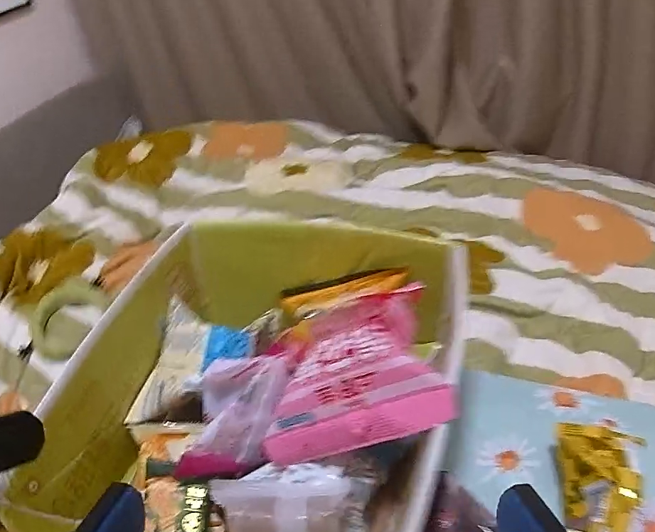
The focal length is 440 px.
deeper of the spot at pixel [276, 166] and the spot at pixel [306, 512] ... spot at pixel [276, 166]
the spot at pixel [48, 94] depth (from camera) (centimeters) ... 118.4
estimated depth of the spot at pixel [160, 99] (centimeters) ... 143.7
the spot at pixel [357, 488] camera distance (centimeters) ... 23.8
the spot at pixel [276, 166] distance from the spot at pixel [306, 512] (centimeters) ... 101.0
the spot at pixel [579, 456] range from camera (centimeters) ... 25.3
